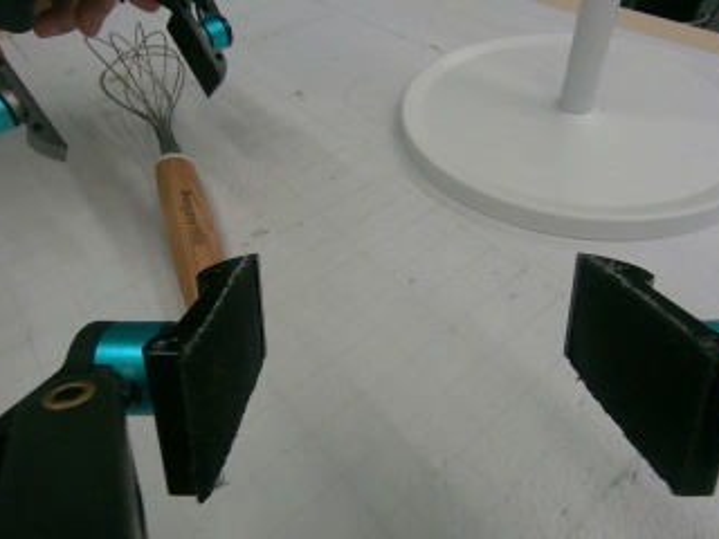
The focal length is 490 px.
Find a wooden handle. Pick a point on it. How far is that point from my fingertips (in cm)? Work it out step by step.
Where the fingertips would meet: pixel (404, 297), depth ~ 11.2 cm
Wooden handle: pixel (185, 209), depth ~ 23.3 cm
Forward = object depth - fingertip depth = 23.3 - 11.2 = 12.1 cm
Right of the fingertips ~ -9.5 cm
Down from the fingertips ~ -3.5 cm
Total distance = sqrt(forward**2 + right**2 + down**2) = sqrt(12.1**2 + (-9.5)**2 + (-3.5)**2) = 15.8 cm
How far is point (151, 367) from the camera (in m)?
0.070
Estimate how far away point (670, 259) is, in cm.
21.7
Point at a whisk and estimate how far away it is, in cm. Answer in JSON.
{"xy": [142, 75], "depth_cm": 38.9}
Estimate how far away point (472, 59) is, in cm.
34.1
